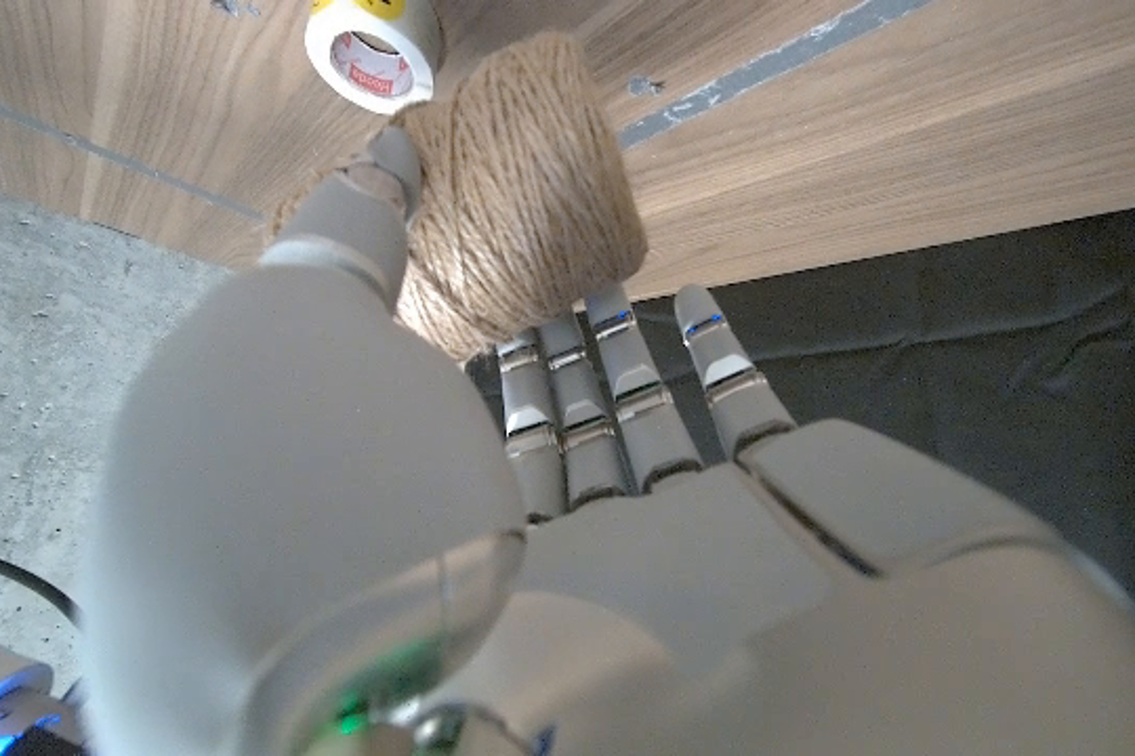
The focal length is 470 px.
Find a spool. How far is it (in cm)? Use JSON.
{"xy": [379, 30], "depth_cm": 22.9}
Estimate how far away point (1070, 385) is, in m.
0.326
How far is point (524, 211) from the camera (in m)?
0.115
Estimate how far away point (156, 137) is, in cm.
38.9
